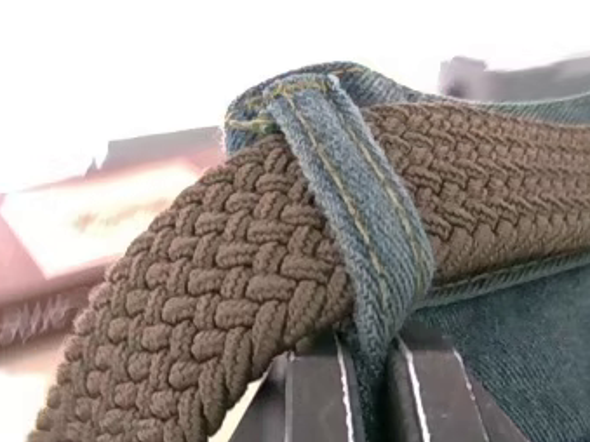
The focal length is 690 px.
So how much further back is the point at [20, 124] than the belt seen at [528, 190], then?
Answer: Around 48.9 centimetres
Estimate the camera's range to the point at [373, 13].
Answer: Around 76.7 centimetres
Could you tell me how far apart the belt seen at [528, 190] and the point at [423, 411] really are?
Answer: Around 4.7 centimetres
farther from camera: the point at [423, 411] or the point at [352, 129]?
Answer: The point at [352, 129]
